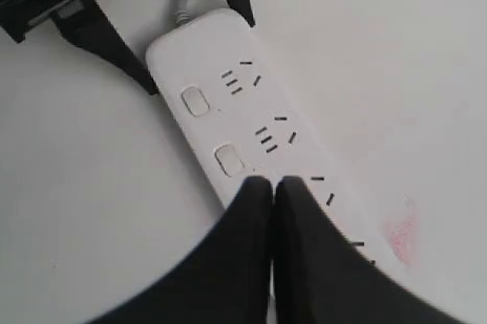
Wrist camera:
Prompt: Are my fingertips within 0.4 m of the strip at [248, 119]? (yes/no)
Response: Yes.

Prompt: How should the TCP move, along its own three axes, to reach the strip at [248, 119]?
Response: Left 0.010 m, then down 0.047 m, then forward 0.184 m.

